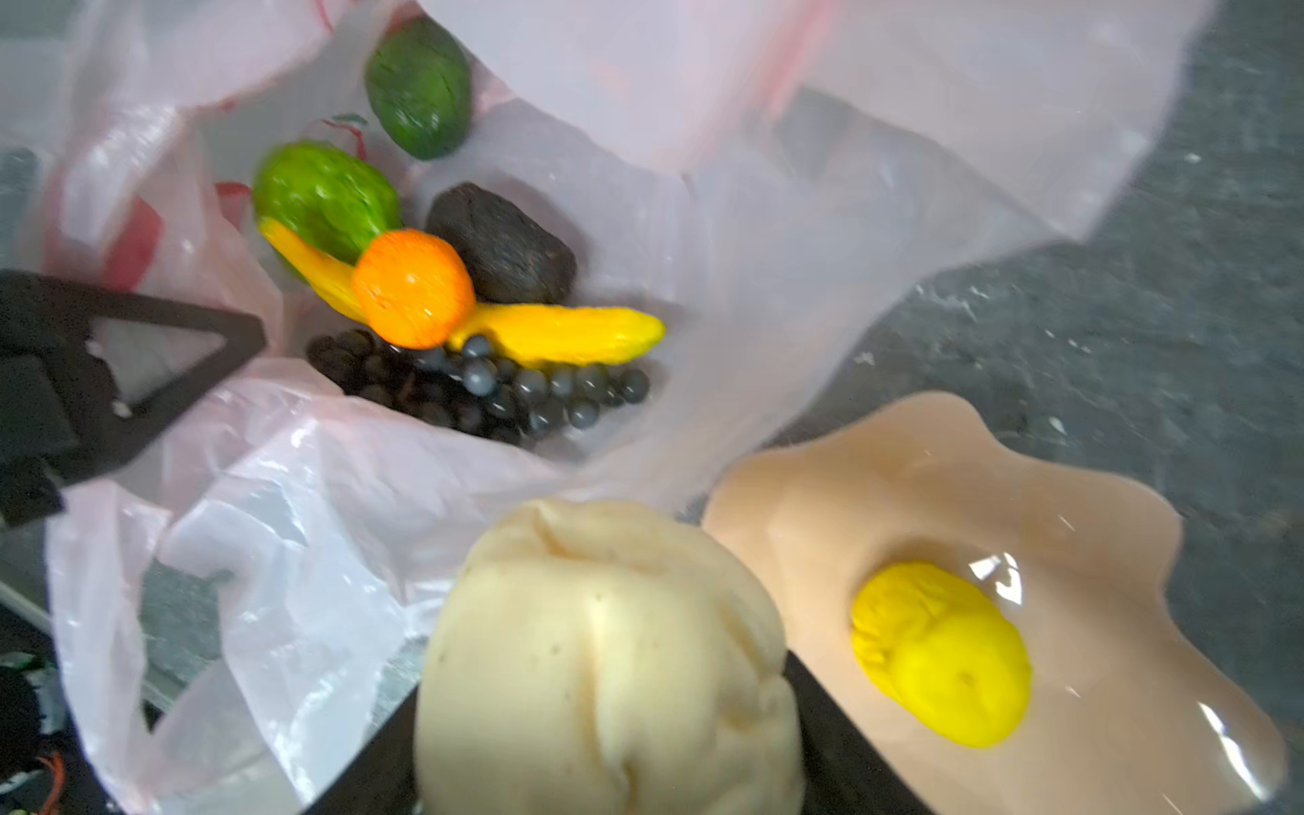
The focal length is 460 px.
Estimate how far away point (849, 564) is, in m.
0.253
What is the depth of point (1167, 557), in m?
0.197
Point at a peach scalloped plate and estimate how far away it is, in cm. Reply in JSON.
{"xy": [1058, 494], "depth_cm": 21.1}
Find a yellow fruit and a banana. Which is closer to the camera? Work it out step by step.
Yellow fruit: at (943, 653), depth ≈ 19.2 cm
Banana: at (564, 331), depth ≈ 24.7 cm
Comparison: 19.2 < 24.7
Answer: yellow fruit
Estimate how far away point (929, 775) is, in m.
0.245
